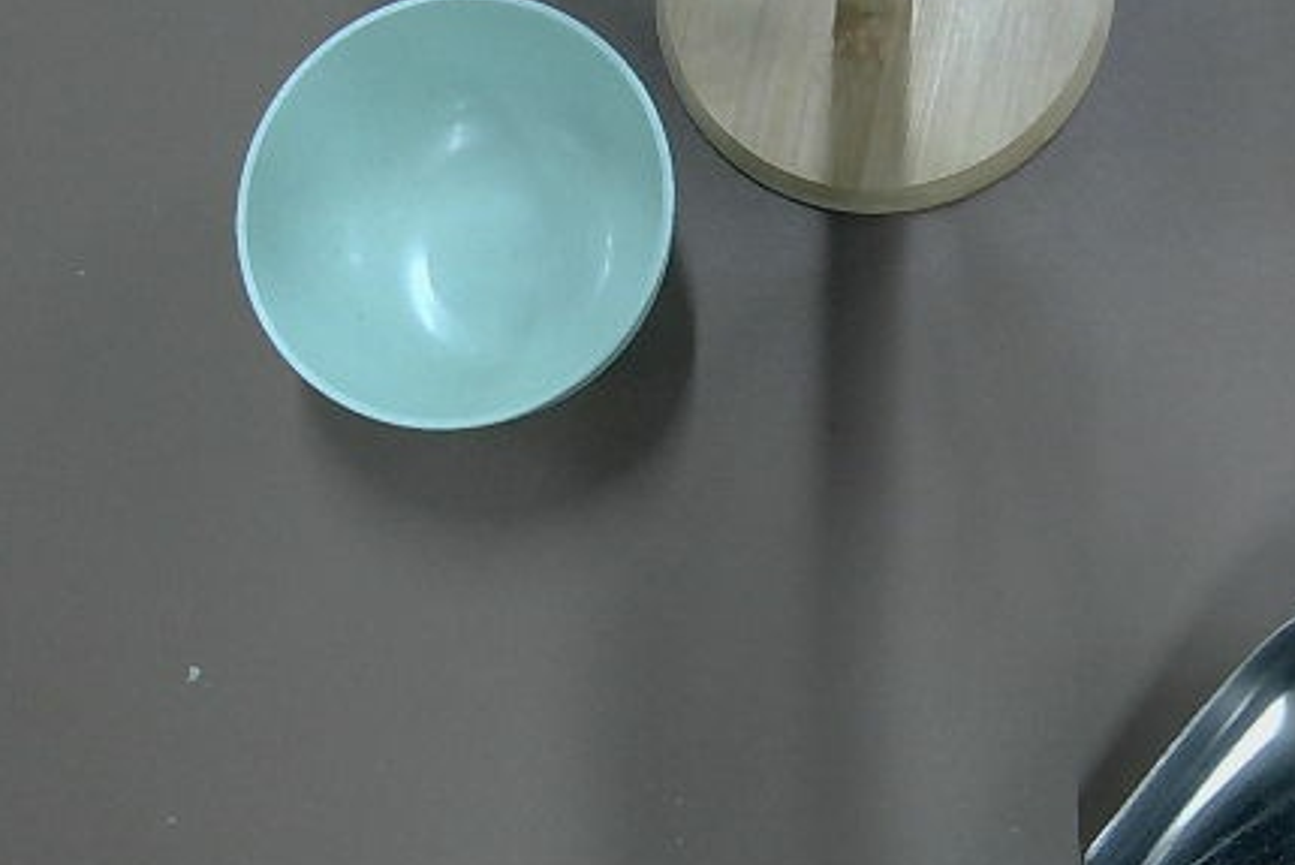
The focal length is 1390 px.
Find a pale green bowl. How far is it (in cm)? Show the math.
Location: (459, 182)
Edges: (239, 209), (673, 209)
Size in the image = 673 - 239 = 434 px
True size ≈ 13.3 cm
Depth = focal length × true size / size in the image = 1390 × 13.3 / 434 = 42.6 cm
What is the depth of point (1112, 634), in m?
0.43
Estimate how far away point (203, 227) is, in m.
0.48
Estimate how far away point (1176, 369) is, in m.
0.44
